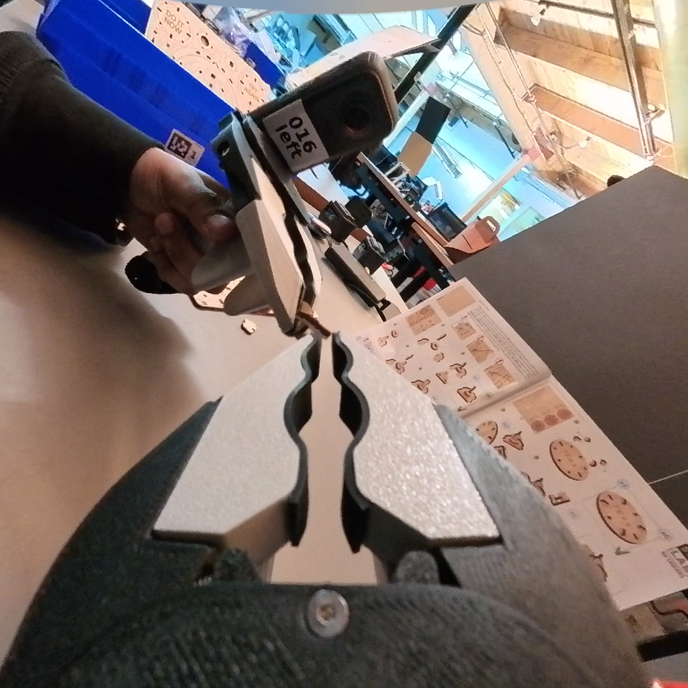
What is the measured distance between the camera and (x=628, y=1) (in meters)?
3.54

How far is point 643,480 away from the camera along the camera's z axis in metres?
0.29

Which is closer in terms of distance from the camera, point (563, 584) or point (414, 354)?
point (563, 584)

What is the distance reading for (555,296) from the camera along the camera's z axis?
0.44 m

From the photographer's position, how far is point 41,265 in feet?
0.74

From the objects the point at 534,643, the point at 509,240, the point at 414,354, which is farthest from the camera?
the point at 509,240

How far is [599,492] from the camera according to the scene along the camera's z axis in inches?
11.76

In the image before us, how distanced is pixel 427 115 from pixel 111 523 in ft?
10.50

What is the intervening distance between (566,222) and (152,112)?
523 mm

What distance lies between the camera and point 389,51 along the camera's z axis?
3.852 ft

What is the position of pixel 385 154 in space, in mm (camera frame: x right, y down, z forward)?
(399, -1876, 3755)

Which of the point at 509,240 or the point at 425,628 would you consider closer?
the point at 425,628

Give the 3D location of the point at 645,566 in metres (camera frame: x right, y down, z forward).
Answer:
(0.221, 0.165, 0.265)

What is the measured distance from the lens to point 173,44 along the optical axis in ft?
1.67

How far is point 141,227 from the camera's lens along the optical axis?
0.25 m

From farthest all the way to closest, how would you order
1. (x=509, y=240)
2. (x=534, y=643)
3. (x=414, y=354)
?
(x=509, y=240) → (x=414, y=354) → (x=534, y=643)

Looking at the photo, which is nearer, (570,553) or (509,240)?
(570,553)

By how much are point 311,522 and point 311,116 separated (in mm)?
264

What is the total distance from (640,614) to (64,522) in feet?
8.21

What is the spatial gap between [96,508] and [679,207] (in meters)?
0.61

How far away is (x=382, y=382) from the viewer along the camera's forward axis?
0.10m

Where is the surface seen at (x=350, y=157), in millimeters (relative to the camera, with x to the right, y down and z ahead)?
(22, -810, 1636)

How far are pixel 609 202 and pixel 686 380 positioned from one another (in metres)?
0.26
